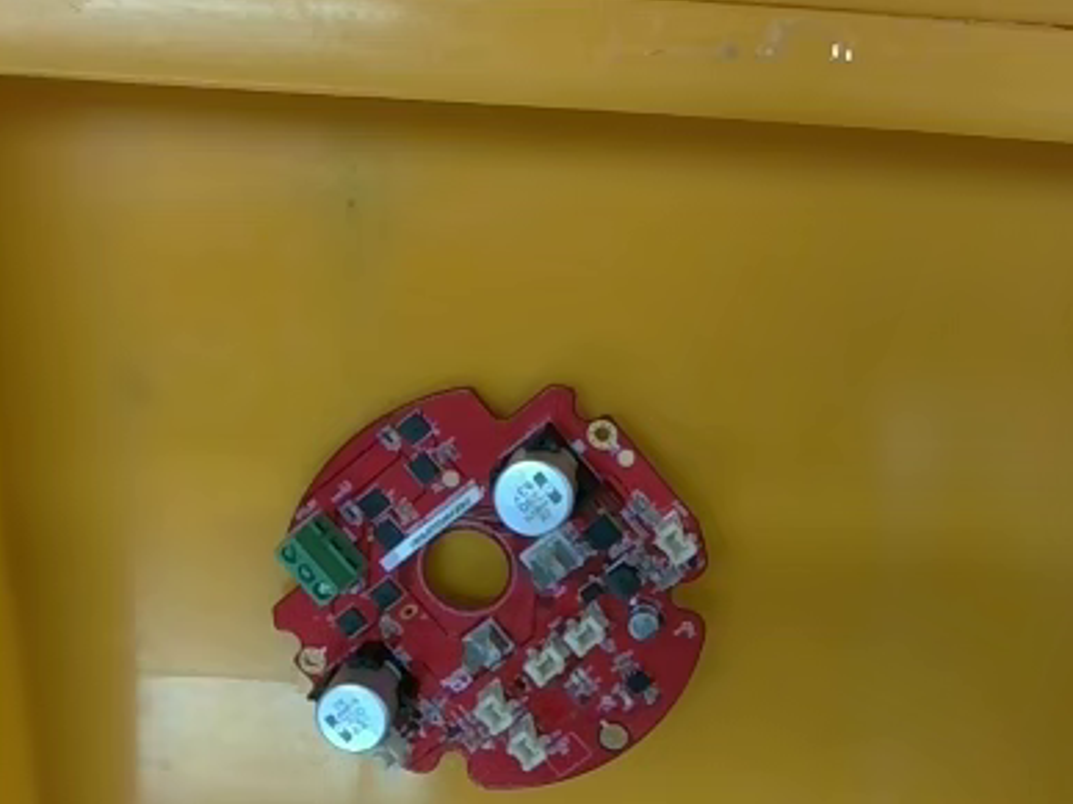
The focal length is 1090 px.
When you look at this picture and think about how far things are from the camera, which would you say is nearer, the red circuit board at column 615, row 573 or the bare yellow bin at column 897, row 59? the bare yellow bin
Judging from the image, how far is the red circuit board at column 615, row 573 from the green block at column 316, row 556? about 6.4 cm
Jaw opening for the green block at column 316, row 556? about 1.4 cm
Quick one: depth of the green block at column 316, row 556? about 23.3 cm
